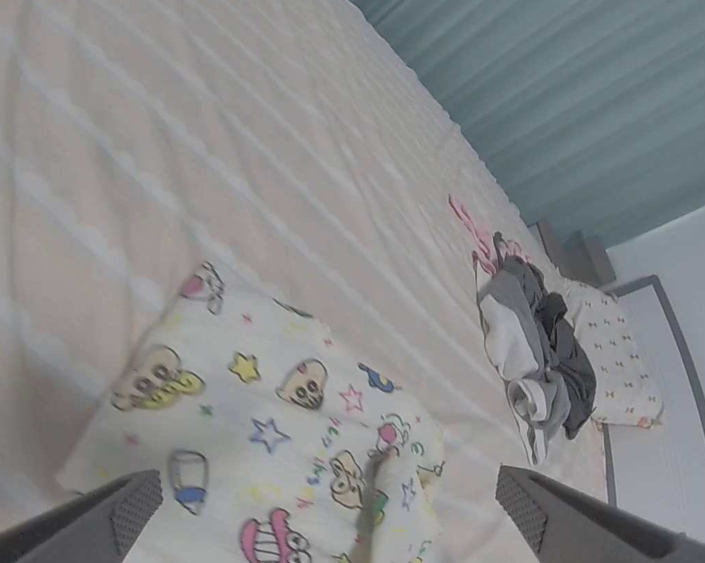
Report the depth value at the spot at (563, 438). Report lengths in centimeters.
Answer:
81.3 cm
What's the camera depth reading for the spot at (87, 406), in centimeters?
Answer:
17.2 cm
Tell me the distance from the camera to the spot at (505, 362). Report lengths in centimeters.
Answer:
62.7 cm
Tell me the distance from the viewpoint to the spot at (532, 39). Report lengths in centimeters.
Answer:
116.2 cm
Checking: how far is the spot at (351, 41) from my camera right now, in centimeters?
Answer:
81.5 cm
